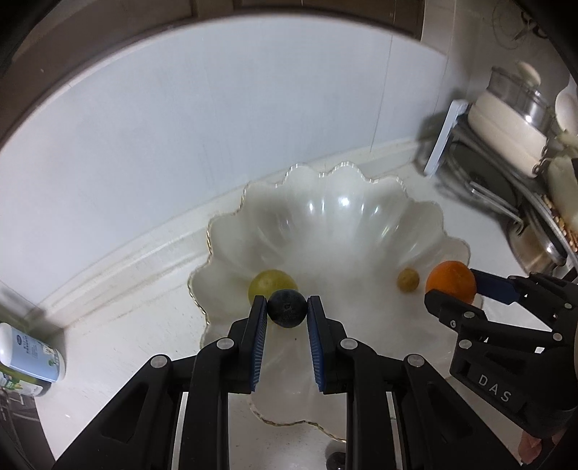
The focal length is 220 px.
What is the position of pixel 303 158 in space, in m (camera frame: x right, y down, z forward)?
(0.021, -0.110, 0.268)

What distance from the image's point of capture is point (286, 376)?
17.3 centimetres

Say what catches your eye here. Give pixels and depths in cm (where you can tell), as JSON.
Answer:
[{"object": "labelled bottle", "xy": [33, 353]}, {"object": "green round fruit", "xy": [269, 286]}, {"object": "white scalloped bowl", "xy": [325, 217], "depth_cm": 27.5}, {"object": "small yellowish fruit", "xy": [408, 278], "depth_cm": 21.8}, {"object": "orange", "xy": [452, 284], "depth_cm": 12.2}, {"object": "small dark round fruit", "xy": [287, 309], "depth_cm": 11.5}]

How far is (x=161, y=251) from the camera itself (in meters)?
0.234

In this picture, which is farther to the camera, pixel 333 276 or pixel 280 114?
pixel 333 276

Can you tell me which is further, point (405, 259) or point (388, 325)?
point (405, 259)

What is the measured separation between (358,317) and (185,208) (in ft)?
0.735

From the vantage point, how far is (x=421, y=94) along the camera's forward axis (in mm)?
265

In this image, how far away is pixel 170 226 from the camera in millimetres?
231

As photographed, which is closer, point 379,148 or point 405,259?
point 405,259

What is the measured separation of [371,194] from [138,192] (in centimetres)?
26.5

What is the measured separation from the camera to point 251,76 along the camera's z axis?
0.154 m

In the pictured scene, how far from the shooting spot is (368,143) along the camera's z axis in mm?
306

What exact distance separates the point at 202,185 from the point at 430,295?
23.4 centimetres

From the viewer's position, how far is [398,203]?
0.814ft

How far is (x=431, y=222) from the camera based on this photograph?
0.736 ft

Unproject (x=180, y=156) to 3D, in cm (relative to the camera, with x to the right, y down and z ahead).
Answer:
(-10.0, -8.3, 18.1)

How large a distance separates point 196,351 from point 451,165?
1.626 feet
